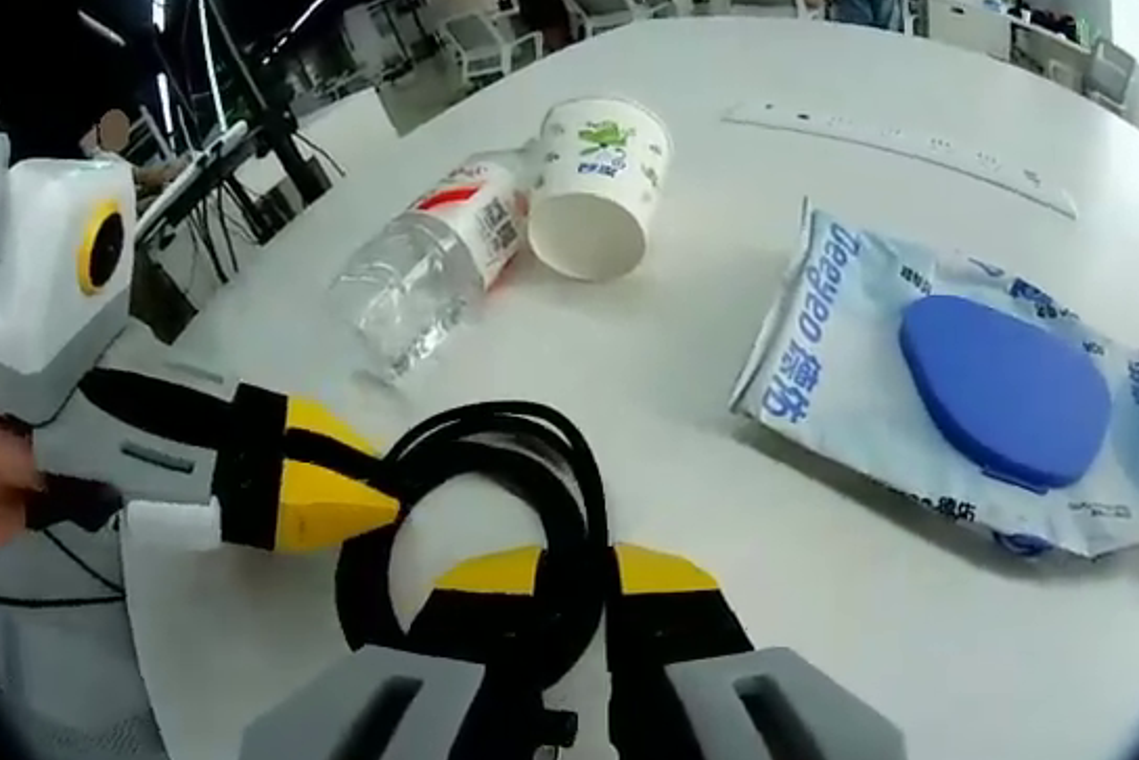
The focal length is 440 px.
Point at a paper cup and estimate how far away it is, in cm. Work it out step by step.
Location: (601, 151)
Endpoints: (538, 173), (656, 202)
Size in pixels = √((656 - 538)² + (202 - 173)²) = 122 px
Real size ≈ 5.3 cm
Distance = focal length · real size / size in pixels = 440 · 5.3 / 122 = 19.1 cm
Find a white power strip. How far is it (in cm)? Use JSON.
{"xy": [876, 132], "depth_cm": 23.8}
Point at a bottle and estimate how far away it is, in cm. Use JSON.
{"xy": [421, 277], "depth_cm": 18.4}
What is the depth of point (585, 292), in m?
0.206
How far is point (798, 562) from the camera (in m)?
0.103
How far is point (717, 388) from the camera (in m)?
0.151
